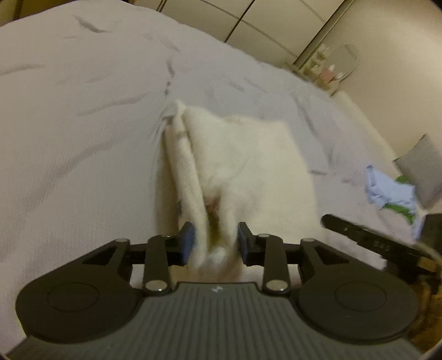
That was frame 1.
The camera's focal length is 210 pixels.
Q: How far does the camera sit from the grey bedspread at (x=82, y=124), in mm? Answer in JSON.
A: {"value_mm": 198}
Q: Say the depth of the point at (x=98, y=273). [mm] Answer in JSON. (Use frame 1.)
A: {"value_mm": 60}
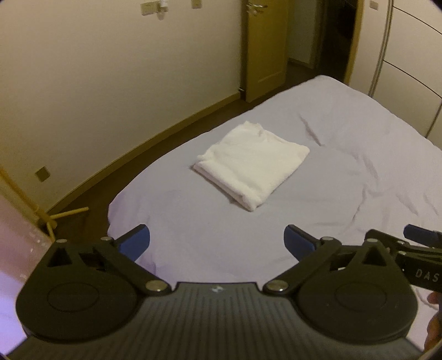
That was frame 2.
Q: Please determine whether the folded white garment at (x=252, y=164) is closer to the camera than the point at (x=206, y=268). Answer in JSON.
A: {"value": false}
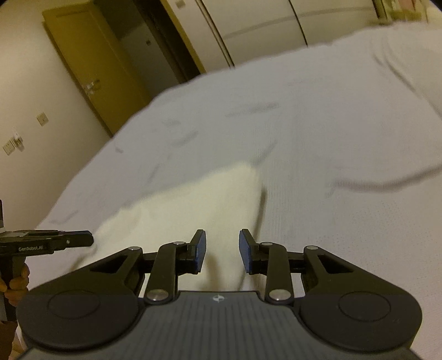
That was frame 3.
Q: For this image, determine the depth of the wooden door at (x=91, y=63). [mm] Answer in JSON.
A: {"value_mm": 1243}
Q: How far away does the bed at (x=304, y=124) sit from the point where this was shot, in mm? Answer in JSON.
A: {"value_mm": 316}
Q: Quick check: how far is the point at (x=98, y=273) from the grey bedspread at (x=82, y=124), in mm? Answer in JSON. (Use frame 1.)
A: {"value_mm": 209}
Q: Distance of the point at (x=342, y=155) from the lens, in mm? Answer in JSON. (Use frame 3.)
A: {"value_mm": 231}
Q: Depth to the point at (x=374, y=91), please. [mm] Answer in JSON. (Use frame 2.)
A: {"value_mm": 1379}
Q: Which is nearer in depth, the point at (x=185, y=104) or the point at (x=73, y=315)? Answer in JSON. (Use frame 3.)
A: {"value": "point at (x=73, y=315)"}
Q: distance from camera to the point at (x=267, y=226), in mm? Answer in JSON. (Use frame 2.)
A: {"value_mm": 508}
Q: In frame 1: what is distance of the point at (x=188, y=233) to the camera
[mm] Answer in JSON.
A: {"value_mm": 114}
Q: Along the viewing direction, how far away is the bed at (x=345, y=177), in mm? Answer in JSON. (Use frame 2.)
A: {"value_mm": 607}
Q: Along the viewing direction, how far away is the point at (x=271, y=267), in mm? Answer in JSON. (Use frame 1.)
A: {"value_mm": 73}
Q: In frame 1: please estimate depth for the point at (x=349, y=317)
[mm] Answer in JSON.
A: {"value_mm": 42}
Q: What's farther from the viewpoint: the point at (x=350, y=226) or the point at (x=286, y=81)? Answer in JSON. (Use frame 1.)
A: {"value": "point at (x=286, y=81)"}
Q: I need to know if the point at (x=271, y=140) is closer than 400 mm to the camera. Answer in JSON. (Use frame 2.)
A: {"value": false}
